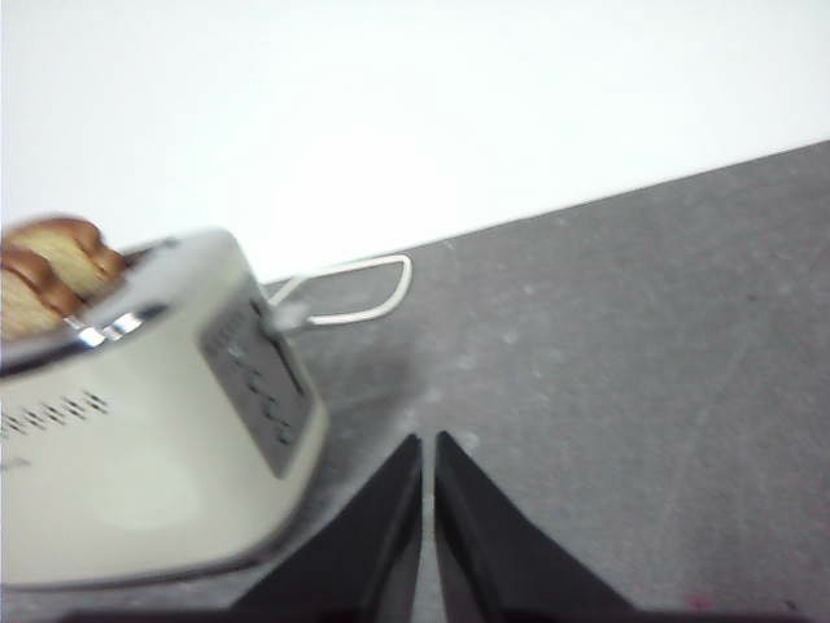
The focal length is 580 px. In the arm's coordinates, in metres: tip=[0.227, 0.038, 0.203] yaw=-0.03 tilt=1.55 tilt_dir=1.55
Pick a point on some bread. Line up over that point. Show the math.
Bread: at (23, 310)
Going straight down, the gripper lands: below the image
Offset right in the image ≈ -0.223 m
Offset up in the image ≈ 0.194 m
Image right, in the arm's axes = (cos(yaw), sin(yaw)) = (cos(-0.03), sin(-0.03)) = (1.000, -0.030)
Image up, in the arm's axes = (-sin(yaw), cos(yaw)) = (0.030, 1.000)
Move = offset right * image right + offset up * image up = -0.223 * (1.000, -0.030) + 0.194 * (0.030, 1.000) = (-0.217, 0.201) m
Target = tip + move = (0.227, 0.038) + (-0.217, 0.201) = (0.010, 0.239) m
Length of the move = sqrt((-0.217)^2 + 0.201^2) = 0.296 m
Lined up already (within 0.02 m)? 0.296 >= 0.02, so no
